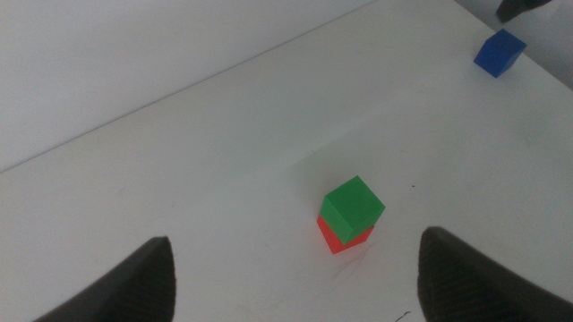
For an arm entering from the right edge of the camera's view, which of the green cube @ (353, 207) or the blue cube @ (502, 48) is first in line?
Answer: The blue cube
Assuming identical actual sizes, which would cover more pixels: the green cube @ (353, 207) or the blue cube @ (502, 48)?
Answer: The green cube
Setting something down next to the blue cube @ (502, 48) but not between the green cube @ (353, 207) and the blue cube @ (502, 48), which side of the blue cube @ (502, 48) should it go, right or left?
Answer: Right
